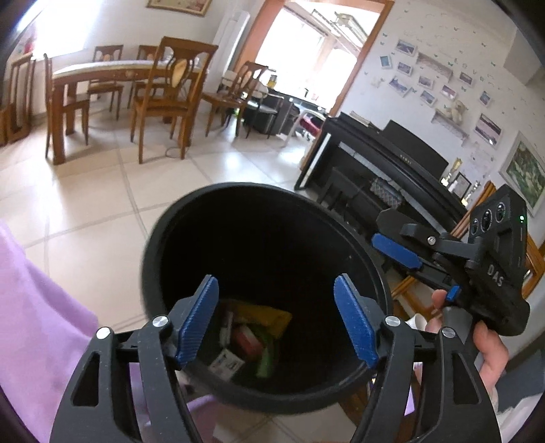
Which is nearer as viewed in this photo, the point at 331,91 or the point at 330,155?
the point at 330,155

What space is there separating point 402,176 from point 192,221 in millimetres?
1532

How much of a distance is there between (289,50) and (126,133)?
336.2 centimetres

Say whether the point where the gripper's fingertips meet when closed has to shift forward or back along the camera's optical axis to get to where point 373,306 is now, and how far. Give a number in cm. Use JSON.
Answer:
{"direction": "back", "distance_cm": 4.4}

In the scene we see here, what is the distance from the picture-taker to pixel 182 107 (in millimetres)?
1394

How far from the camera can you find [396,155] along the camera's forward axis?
53.46 inches

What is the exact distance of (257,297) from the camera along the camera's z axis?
356mm

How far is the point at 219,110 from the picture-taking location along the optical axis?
276.1 cm

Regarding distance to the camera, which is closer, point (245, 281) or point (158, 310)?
point (158, 310)

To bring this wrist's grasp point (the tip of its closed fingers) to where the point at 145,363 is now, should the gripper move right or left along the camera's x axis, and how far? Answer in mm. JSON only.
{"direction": "left", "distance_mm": 43}

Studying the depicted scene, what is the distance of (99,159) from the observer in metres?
1.249

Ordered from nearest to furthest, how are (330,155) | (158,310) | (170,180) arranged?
(158,310), (170,180), (330,155)

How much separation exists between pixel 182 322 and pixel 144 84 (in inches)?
121.11

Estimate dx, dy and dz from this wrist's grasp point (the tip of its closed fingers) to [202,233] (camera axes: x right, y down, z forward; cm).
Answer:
(-9.2, -2.8, 13.1)

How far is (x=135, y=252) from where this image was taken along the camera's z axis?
2.963 feet

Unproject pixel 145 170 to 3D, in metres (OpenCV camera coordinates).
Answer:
(-0.999, -0.446, 1.381)

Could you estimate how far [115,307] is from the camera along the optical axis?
2.191ft

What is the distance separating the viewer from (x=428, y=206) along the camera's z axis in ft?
4.155

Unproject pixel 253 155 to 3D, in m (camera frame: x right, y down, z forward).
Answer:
(-0.226, -0.804, 2.256)

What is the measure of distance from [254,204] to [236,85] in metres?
2.731

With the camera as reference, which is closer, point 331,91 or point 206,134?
point 206,134

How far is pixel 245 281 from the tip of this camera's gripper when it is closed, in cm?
22.8

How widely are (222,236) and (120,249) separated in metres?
0.921

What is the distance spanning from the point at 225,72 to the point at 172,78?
1.845 meters

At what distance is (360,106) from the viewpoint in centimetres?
178.2

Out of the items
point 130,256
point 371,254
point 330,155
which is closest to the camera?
point 371,254

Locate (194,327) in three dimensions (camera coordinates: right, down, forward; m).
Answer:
(-0.035, 0.043, 0.080)
